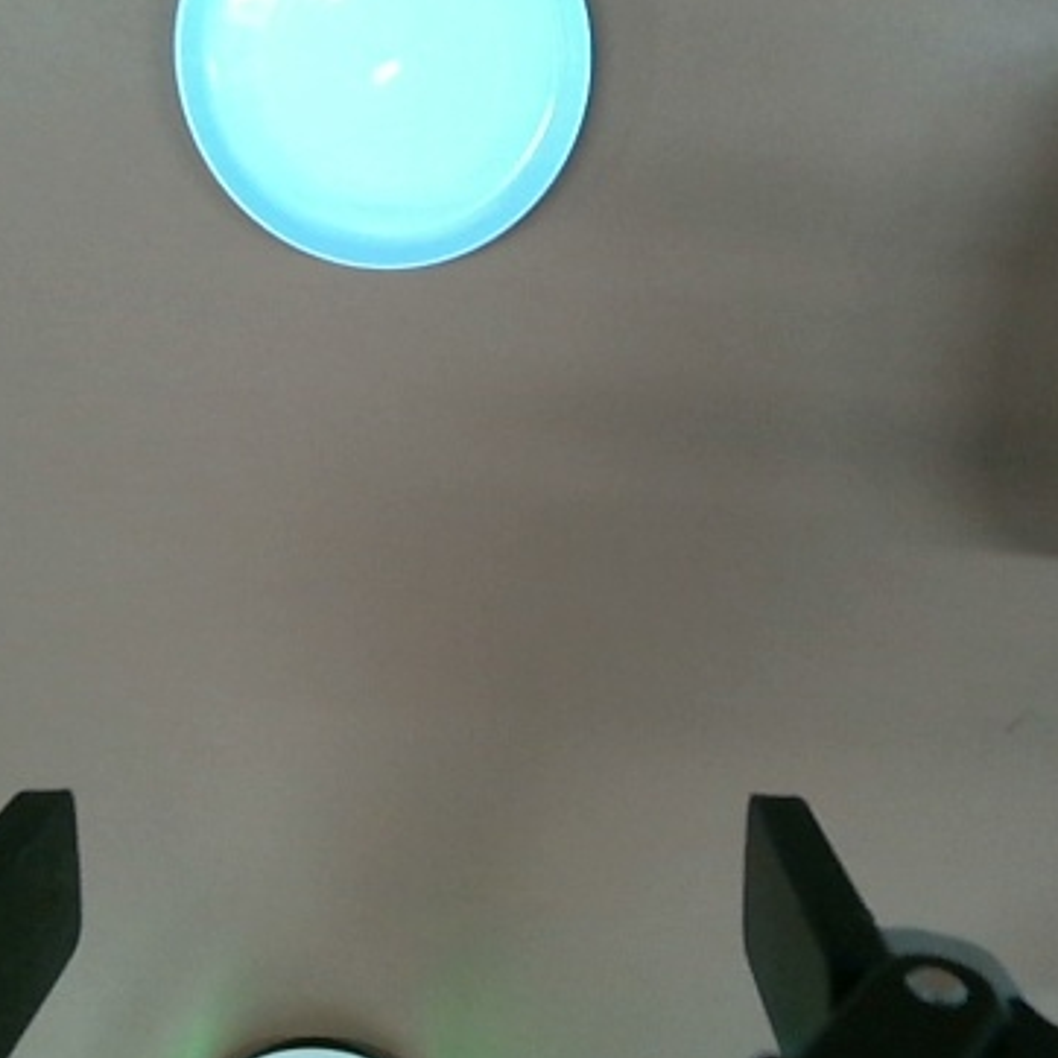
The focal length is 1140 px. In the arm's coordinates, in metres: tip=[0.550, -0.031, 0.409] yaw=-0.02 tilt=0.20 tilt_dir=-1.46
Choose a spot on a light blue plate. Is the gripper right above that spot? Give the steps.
Light blue plate: pixel (378, 24)
Spot straight below the gripper: (438, 322)
Offset right in the image ~ -0.023 m
Offset up in the image ~ 0.140 m
Image right, in the arm's axes = (cos(yaw), sin(yaw)) = (cos(-0.02), sin(-0.02)) = (1.000, -0.020)
Image up, in the arm's axes = (-sin(yaw), cos(yaw)) = (0.020, 1.000)
Move = offset right * image right + offset up * image up = -0.023 * (1.000, -0.020) + 0.140 * (0.020, 1.000) = (-0.020, 0.140) m
Goal = tip + move = (0.550, -0.031) + (-0.020, 0.140) = (0.530, 0.109) m
Length of the move = sqrt((-0.020)**2 + 0.140**2) = 0.141 m
Lined up (within 0.02 m)? 0.141 >= 0.02, so no
